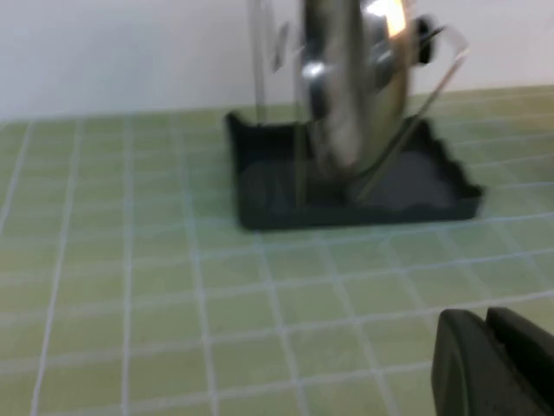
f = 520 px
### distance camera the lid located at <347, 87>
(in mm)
361 mm.

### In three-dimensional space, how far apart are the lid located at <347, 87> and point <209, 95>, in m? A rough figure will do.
0.30 m.

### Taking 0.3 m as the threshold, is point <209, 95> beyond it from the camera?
Yep.

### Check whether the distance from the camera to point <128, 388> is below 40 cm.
Yep.

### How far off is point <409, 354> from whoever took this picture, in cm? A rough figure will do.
34 cm.

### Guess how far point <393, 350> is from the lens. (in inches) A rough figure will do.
14 in.

